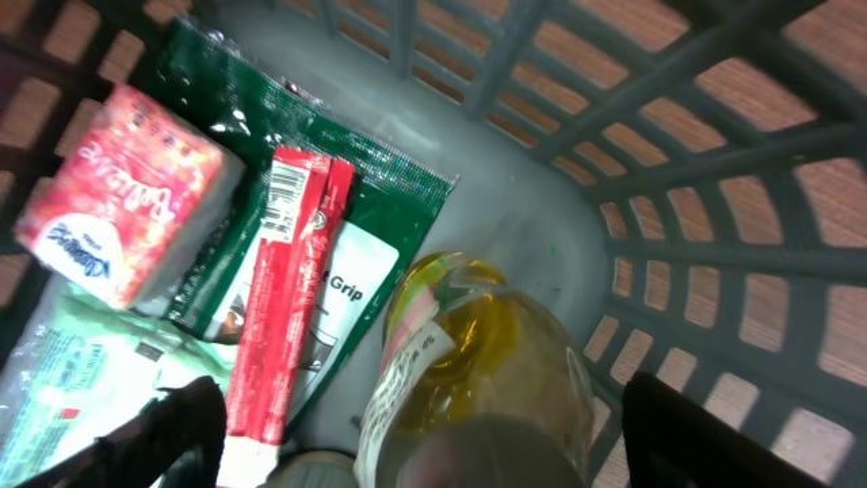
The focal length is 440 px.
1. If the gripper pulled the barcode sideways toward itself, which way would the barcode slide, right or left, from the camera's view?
right
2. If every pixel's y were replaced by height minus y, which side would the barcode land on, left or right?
left
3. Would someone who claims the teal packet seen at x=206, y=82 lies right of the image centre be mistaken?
yes
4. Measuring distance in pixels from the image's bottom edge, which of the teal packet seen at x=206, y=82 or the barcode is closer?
the barcode
